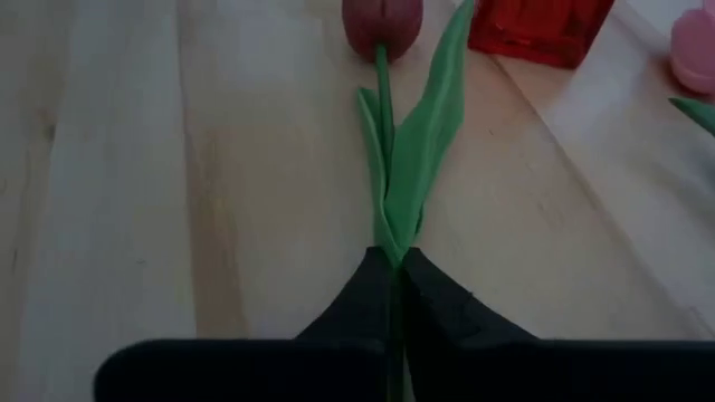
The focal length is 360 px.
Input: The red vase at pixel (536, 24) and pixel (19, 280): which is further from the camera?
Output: The red vase at pixel (536, 24) sits farther back.
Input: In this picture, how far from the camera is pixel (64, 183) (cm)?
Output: That's 11.1 cm.
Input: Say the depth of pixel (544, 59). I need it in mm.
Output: That's 147 mm.
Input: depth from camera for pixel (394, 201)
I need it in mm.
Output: Roughly 110 mm.
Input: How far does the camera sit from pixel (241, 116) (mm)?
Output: It's 126 mm away.
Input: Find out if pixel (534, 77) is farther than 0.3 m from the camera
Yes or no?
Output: no
